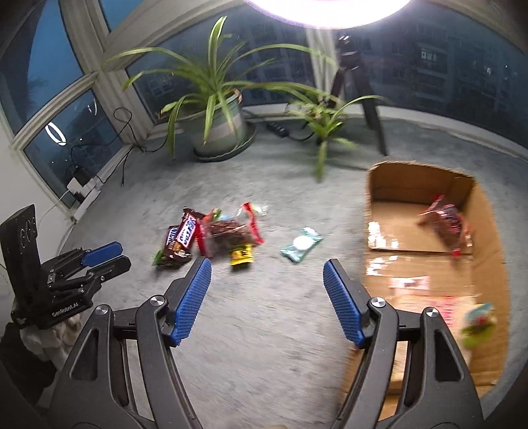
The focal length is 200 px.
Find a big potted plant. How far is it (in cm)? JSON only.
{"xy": [217, 127], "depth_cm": 35.4}
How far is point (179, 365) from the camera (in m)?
0.17
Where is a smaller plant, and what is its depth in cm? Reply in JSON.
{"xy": [323, 119], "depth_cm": 27.4}
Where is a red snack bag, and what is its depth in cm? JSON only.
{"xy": [218, 236], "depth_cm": 24.8}
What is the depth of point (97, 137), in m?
0.54
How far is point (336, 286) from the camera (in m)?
0.09
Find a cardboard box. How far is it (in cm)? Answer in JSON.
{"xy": [402, 249], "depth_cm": 19.4}
